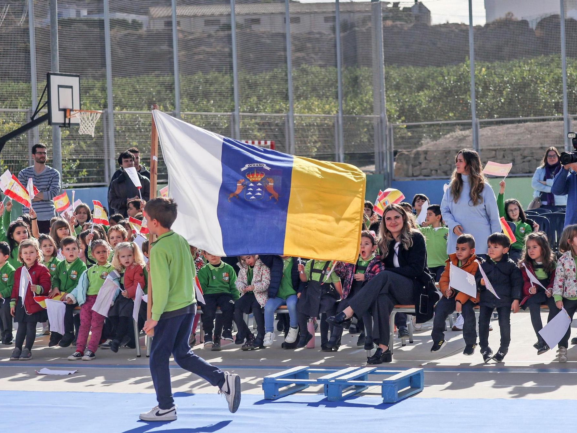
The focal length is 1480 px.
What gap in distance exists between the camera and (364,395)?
12.4 m

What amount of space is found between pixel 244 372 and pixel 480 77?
29.9m

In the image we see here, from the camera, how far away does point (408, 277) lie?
581 inches

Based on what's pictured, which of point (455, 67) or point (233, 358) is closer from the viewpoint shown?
point (233, 358)

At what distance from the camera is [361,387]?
1271cm

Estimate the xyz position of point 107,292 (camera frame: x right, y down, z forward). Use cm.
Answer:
(-197, 83, 1620)

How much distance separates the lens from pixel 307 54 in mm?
44750

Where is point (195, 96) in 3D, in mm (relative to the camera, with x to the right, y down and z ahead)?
(-2558, -3311, 40975)

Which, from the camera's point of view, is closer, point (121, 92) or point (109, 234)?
point (109, 234)

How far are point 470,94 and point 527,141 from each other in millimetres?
2747

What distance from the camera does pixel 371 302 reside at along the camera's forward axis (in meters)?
14.7

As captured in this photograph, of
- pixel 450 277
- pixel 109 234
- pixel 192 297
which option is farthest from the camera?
pixel 109 234

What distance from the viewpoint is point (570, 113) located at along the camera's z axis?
40.7 meters

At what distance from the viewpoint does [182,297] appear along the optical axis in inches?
448

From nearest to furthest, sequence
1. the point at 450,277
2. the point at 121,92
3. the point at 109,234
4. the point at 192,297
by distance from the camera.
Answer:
the point at 192,297, the point at 450,277, the point at 109,234, the point at 121,92

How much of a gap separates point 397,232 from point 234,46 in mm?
27848

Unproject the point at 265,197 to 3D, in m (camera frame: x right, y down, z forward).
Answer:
(-0.23, -0.19, 14.61)

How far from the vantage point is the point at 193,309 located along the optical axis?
1162 centimetres

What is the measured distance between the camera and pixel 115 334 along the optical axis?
663 inches

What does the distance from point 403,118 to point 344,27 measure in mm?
3500

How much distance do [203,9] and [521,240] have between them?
2399 centimetres

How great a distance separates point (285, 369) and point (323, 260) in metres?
1.14

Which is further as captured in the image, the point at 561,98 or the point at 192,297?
the point at 561,98
